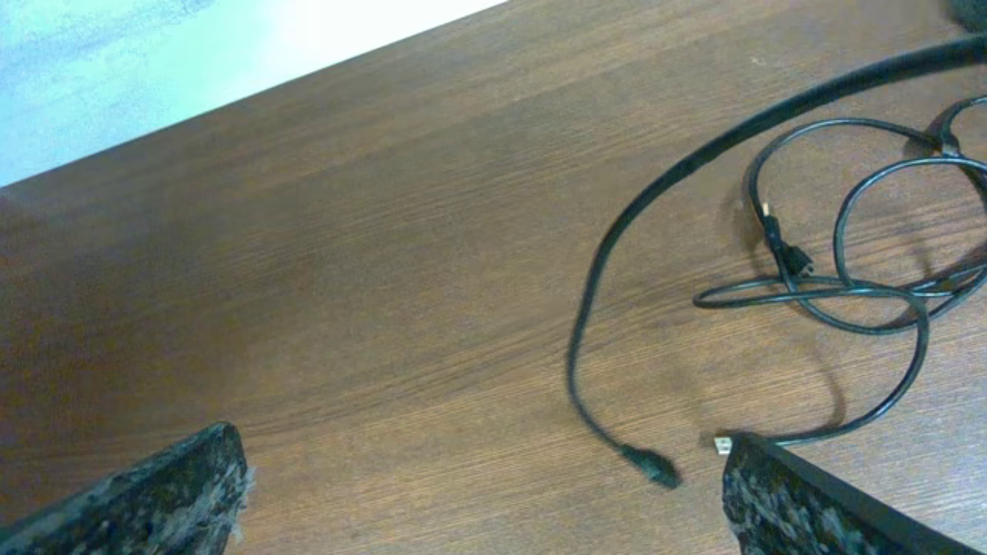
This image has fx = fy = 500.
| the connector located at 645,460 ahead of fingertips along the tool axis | 8.2in. |
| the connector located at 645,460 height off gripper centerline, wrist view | Down 8.6in. |
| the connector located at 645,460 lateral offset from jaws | Right 4.5in. |
